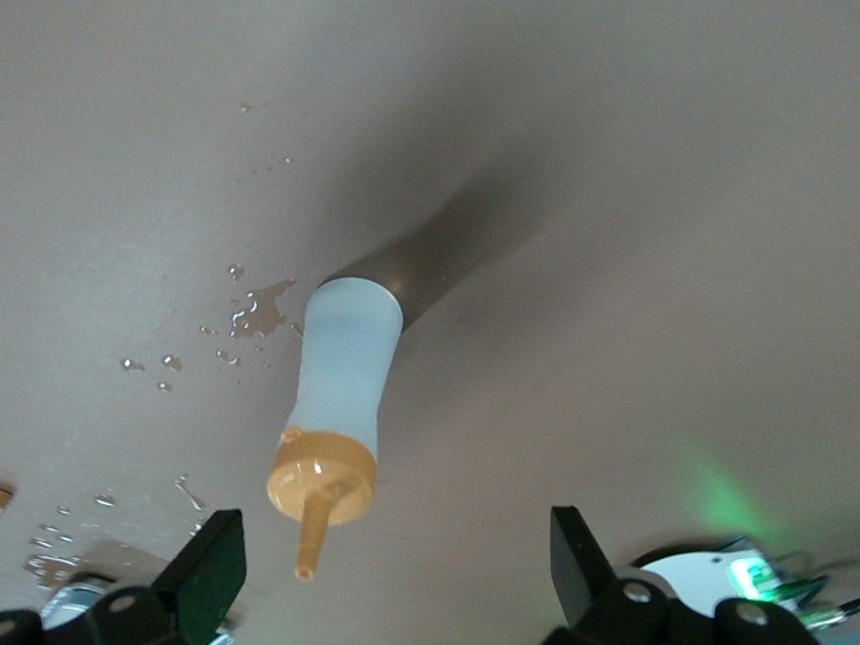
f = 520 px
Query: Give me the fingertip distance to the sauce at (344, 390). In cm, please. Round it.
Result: around 13 cm
